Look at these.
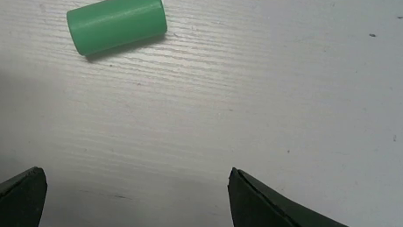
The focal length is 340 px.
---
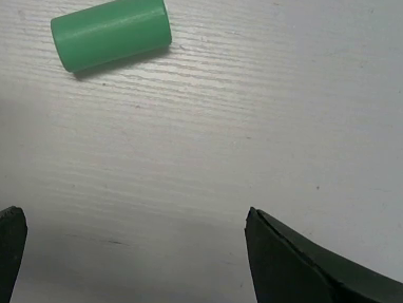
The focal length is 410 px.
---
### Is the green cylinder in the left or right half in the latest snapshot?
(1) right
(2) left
2

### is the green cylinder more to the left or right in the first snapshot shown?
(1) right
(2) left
2

